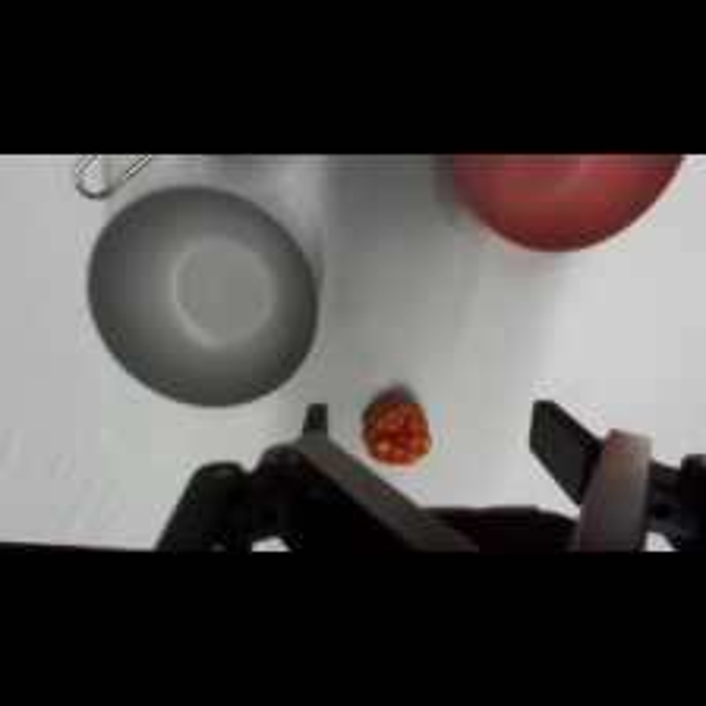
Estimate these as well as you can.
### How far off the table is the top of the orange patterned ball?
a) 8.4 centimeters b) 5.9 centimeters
b) 5.9 centimeters

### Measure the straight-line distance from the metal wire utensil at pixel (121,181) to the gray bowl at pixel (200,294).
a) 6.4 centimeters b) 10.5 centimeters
b) 10.5 centimeters

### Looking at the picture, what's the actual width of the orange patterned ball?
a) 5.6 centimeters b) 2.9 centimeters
a) 5.6 centimeters

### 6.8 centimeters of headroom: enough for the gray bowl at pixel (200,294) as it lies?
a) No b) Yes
b) Yes

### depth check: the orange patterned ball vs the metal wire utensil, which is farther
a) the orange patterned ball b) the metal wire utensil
a) the orange patterned ball

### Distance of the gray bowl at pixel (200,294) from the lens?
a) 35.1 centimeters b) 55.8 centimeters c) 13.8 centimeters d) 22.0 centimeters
a) 35.1 centimeters

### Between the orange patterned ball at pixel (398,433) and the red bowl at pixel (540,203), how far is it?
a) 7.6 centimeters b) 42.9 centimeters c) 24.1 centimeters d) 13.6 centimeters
c) 24.1 centimeters

